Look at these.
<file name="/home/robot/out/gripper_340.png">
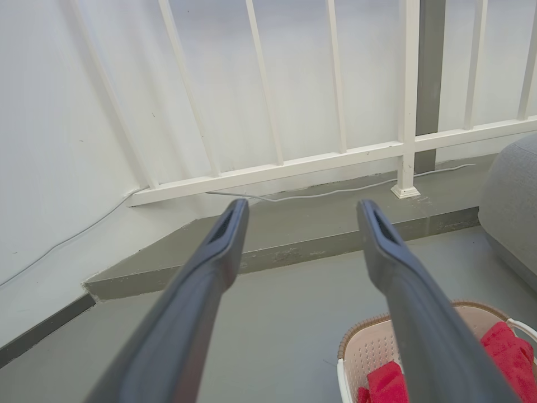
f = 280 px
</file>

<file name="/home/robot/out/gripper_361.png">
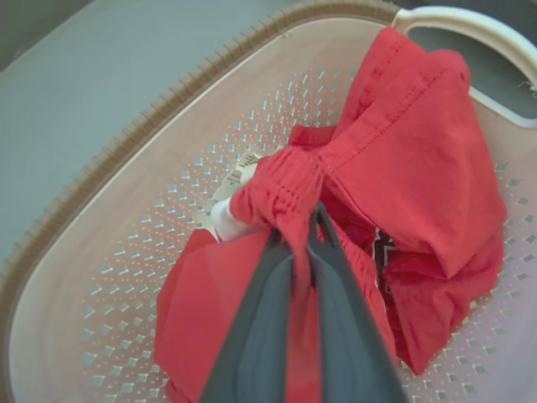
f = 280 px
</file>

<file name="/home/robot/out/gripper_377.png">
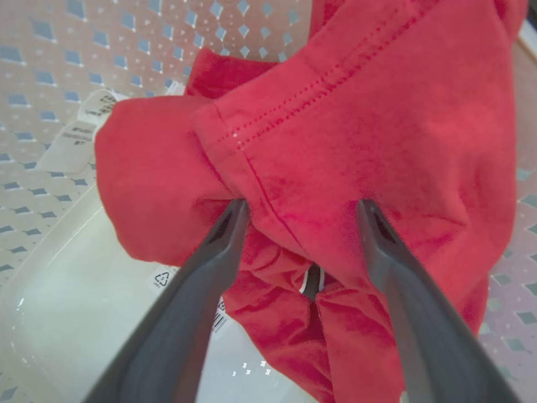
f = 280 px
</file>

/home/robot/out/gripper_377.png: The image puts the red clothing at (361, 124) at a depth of nine centimetres.
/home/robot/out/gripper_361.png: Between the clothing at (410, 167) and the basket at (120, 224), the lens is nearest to the clothing.
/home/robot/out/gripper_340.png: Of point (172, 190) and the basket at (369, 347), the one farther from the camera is point (172, 190).
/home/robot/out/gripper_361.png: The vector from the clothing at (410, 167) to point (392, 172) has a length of one centimetre.
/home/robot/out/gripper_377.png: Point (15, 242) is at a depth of fifteen centimetres.
